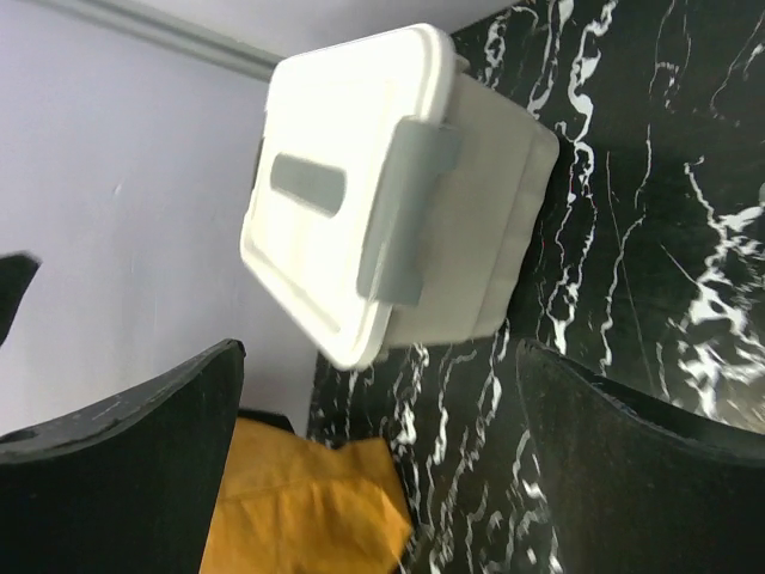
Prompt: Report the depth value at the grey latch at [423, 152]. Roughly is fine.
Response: 26 centimeters

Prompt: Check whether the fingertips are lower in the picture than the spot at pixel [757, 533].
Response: No

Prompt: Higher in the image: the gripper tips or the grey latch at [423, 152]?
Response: The grey latch at [423, 152]

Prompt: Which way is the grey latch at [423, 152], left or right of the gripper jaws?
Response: Right

